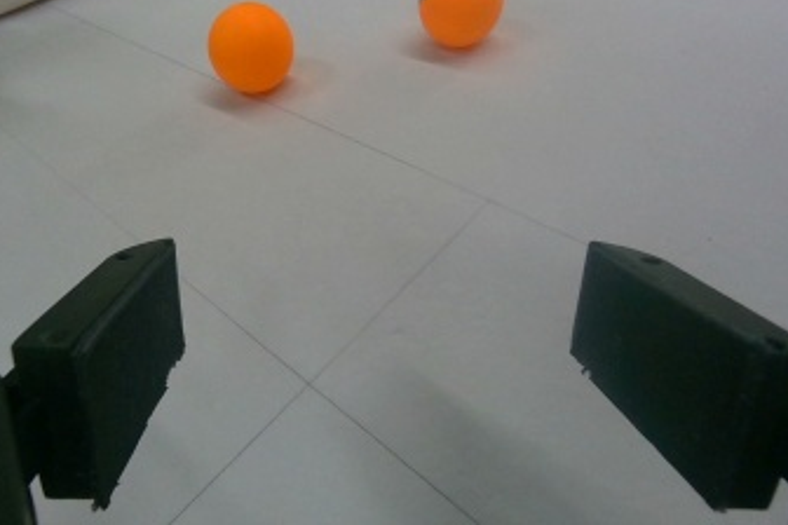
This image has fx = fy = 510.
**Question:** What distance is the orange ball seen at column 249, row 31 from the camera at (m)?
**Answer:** 0.222

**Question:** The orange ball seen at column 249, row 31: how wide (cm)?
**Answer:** 3.7

